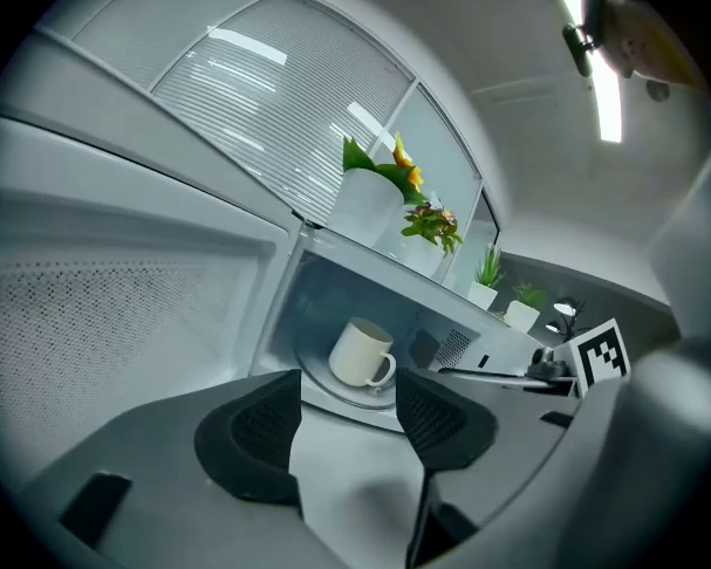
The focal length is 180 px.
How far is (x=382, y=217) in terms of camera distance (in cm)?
24.5

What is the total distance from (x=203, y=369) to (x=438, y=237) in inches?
15.18

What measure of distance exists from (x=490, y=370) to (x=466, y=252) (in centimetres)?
177.8

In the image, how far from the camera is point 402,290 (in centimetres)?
21.5

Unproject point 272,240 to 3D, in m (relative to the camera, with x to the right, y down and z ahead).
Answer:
(-0.071, -0.038, 0.141)

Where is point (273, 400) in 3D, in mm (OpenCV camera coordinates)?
(-35, 50, 63)

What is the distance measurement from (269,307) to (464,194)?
5.724 feet

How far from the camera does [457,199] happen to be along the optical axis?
1.278 meters

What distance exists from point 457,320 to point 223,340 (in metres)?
0.279

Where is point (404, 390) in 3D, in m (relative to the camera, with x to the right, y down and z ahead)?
(0.026, 0.055, 0.082)

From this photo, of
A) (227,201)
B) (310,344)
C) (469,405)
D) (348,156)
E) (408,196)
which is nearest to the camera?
(469,405)

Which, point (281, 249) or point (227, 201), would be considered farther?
point (281, 249)

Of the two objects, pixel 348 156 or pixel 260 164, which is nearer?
pixel 348 156

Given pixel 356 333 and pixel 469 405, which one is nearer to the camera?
pixel 469 405

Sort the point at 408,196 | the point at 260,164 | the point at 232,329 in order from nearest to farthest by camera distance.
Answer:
the point at 232,329, the point at 408,196, the point at 260,164

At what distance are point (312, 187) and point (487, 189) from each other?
1.856 meters

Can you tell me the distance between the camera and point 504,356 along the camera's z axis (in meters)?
0.212

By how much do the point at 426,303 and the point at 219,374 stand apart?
259 mm

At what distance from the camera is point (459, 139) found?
43.92 inches

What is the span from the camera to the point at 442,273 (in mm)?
1430

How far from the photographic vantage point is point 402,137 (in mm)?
870

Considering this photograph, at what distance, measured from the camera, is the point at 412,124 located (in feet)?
2.877

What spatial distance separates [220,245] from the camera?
9.6cm
